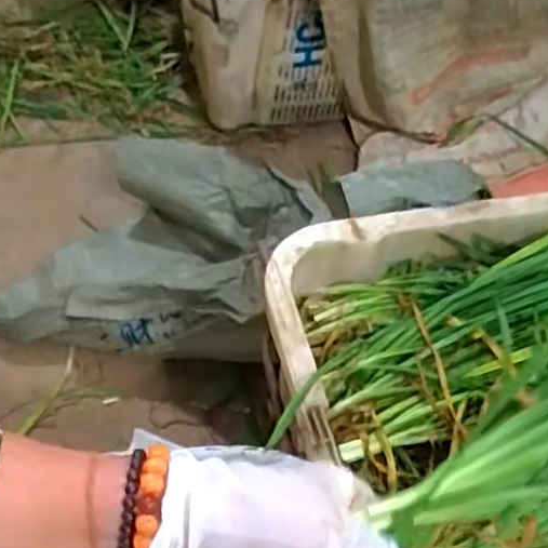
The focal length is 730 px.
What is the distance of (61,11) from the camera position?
5.111 ft

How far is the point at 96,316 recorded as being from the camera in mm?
935

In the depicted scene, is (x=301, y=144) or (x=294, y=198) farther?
(x=301, y=144)

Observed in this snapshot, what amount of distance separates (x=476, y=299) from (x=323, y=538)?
1.334 feet

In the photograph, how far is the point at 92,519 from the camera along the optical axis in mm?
299

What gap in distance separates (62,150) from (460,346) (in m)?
0.870

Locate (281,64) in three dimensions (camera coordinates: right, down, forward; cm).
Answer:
(1.2, -34.7, 122.8)

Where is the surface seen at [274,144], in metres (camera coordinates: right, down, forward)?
(-0.001, -0.233, 1.329)

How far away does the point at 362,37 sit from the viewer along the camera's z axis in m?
1.148

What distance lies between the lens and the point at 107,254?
109.7 centimetres

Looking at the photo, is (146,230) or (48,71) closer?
(146,230)

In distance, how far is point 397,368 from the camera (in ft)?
2.050

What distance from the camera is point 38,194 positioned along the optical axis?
1204mm

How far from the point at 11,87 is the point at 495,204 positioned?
0.985 metres

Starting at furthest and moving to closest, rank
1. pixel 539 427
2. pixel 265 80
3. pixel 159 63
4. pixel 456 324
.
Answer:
pixel 159 63, pixel 265 80, pixel 456 324, pixel 539 427

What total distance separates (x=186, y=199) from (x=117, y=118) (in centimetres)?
35.0

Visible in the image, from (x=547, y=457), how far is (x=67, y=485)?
9.01 inches

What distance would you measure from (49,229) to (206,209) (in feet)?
0.859

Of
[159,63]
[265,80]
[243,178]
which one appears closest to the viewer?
[243,178]

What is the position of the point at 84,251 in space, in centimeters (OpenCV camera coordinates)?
(-28.5, -3.4, 109.5)

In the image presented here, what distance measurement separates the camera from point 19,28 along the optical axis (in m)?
1.465

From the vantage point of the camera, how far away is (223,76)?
1.216m

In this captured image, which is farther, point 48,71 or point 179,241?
point 48,71
